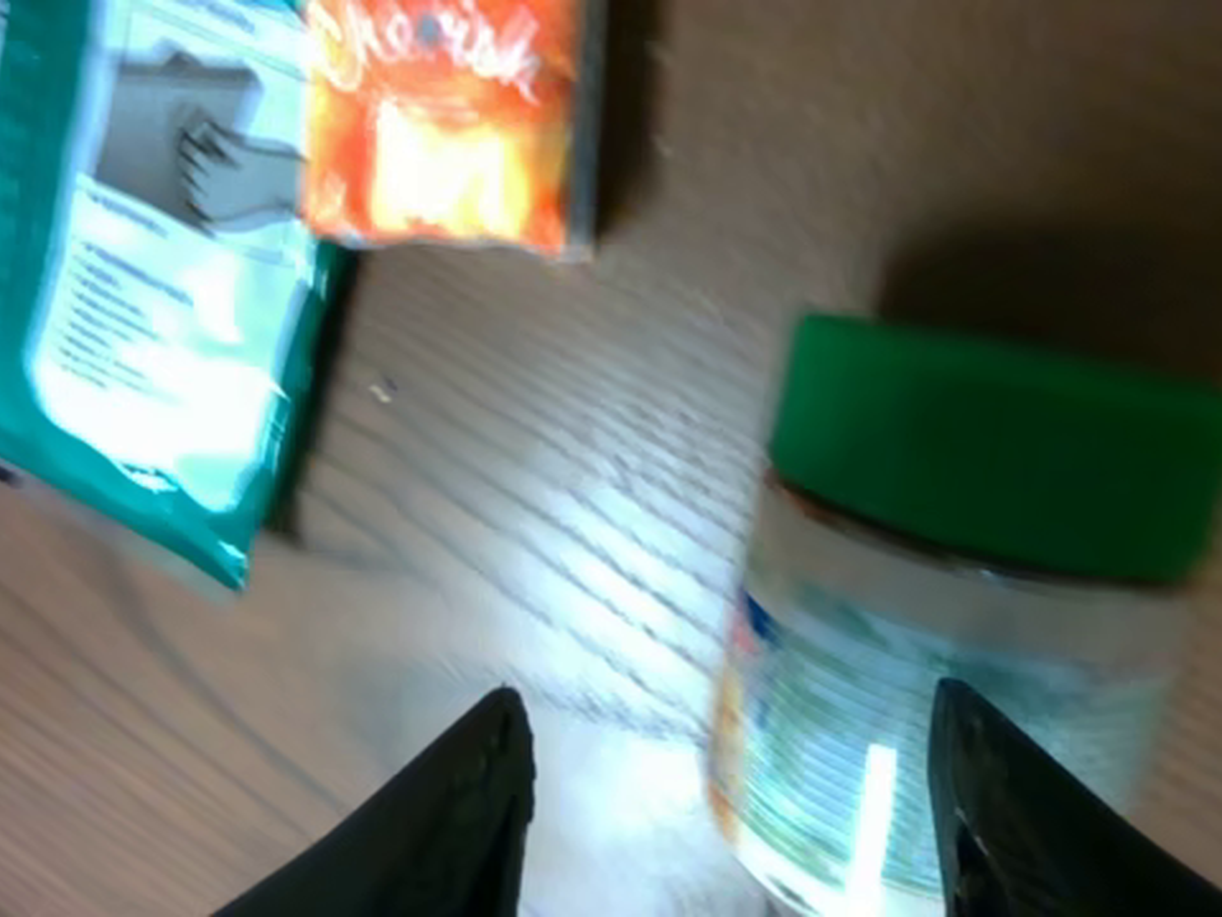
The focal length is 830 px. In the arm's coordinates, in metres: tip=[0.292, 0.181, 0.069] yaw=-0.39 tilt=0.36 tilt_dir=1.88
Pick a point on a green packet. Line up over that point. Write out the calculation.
Green packet: at (126, 281)
Where the gripper would land: (748, 686)
Gap right in the picture: about -0.151 m
Gap up in the picture: about 0.058 m
Picture right, in the arm's axes = (cos(yaw), sin(yaw)) = (cos(-0.39), sin(-0.39)) = (0.925, -0.380)
Picture up, in the arm's axes = (-sin(yaw), cos(yaw)) = (0.380, 0.925)
Move = gap right * picture right + gap up * picture up = -0.151 * (0.925, -0.380) + 0.058 * (0.380, 0.925) = (-0.118, 0.111) m
Target = tip + move = (0.292, 0.181) + (-0.118, 0.111) = (0.174, 0.292) m
Length of the move = sqrt((-0.118)^2 + 0.111^2) = 0.162 m
Lined up to begin with (within 0.02 m)? 0.162 >= 0.02, so no
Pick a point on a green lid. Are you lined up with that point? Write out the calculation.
Green lid: at (1032, 457)
Where the gripper would land: (748, 686)
Gap right in the picture: about 0.035 m
Gap up in the picture: about 0.033 m
Picture right, in the arm's axes = (cos(yaw), sin(yaw)) = (cos(-0.39), sin(-0.39)) = (0.925, -0.380)
Picture up, in the arm's axes = (-sin(yaw), cos(yaw)) = (0.380, 0.925)
Move = gap right * picture right + gap up * picture up = 0.035 * (0.925, -0.380) + 0.033 * (0.380, 0.925) = (0.045, 0.017) m
Target = tip + move = (0.292, 0.181) + (0.045, 0.017) = (0.337, 0.198) m
Length of the move = sqrt(0.045^2 + 0.017^2) = 0.048 m
Lined up (within 0.02 m)? 0.048 >= 0.02, so no
